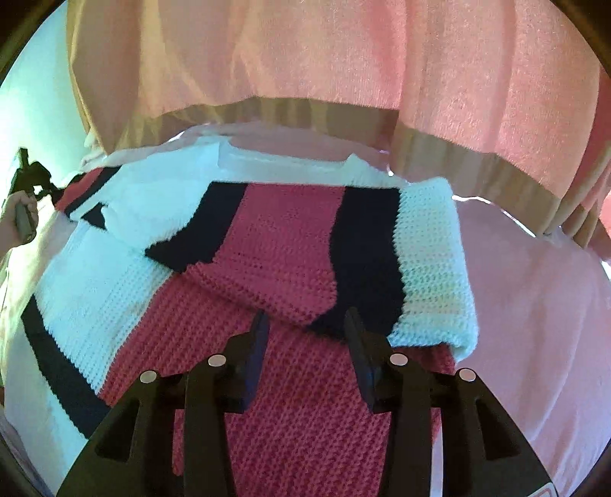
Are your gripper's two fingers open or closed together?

Open, with a gap between them

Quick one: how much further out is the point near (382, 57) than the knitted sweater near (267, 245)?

Roughly 3.1 cm.

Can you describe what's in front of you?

A knitted garment in light blue, black and dark pink bands lies on a pale pink cloth surface, with my two black gripper fingers over its near side. Behind it hangs pink fabric with a tan band along its lower part. At the left edge, a hand is holding a dark device near the end of the garment's sleeve.

